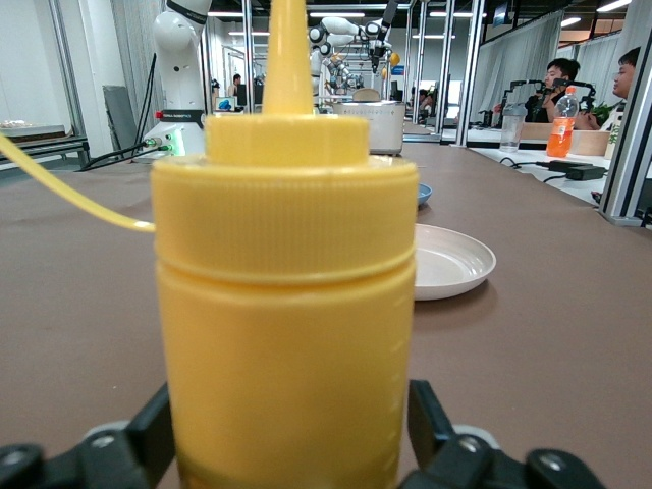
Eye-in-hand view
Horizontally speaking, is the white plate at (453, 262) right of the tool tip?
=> Yep.
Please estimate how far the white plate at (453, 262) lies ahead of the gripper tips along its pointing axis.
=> I'd say 28.8 cm.
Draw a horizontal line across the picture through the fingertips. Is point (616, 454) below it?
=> Yep.
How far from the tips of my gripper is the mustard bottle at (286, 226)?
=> 10.4 cm, roughly.
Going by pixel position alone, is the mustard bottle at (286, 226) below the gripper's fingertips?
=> Nope.
